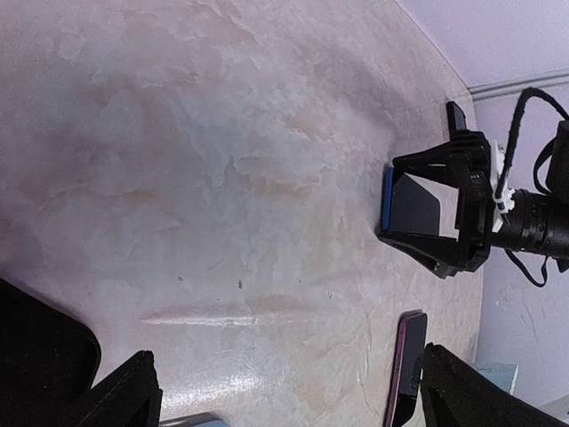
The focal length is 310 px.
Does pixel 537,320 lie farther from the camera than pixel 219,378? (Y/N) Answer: Y
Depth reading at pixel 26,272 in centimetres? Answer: 10.8 centimeters
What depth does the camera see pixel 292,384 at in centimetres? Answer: 21.1 centimeters
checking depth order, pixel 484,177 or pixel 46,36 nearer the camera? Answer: pixel 46,36
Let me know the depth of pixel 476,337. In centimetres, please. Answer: 58.1 centimeters
